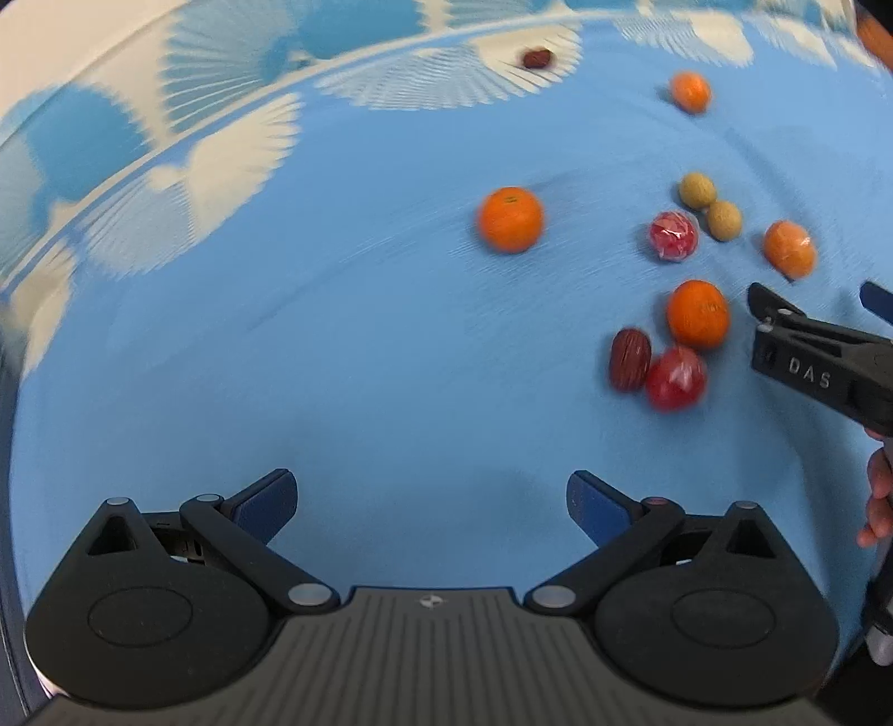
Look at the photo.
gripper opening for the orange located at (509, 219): 40 mm
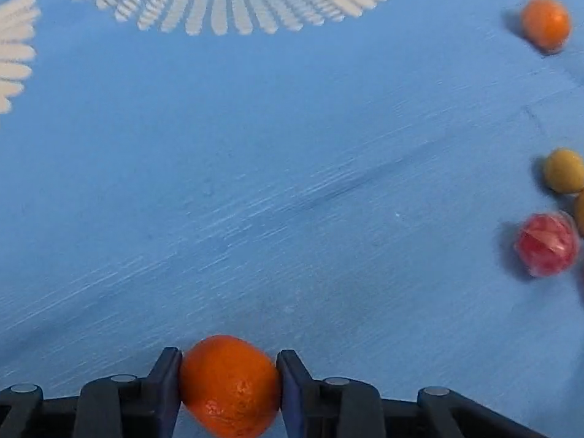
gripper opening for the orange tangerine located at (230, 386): 34 mm
